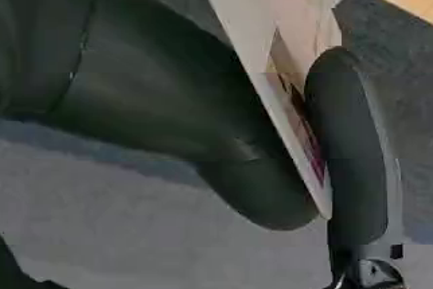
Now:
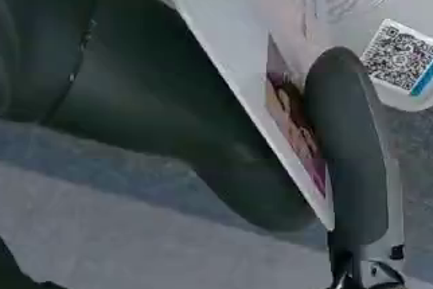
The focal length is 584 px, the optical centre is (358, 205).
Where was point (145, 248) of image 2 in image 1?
[95, 208]
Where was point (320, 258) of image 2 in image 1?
hidden
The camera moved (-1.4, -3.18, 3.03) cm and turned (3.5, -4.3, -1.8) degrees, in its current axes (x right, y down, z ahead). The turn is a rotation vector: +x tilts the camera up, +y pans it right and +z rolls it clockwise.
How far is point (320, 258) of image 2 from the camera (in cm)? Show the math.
In image 1: hidden, so can't triangulate
Depth ≈ 182.0 cm
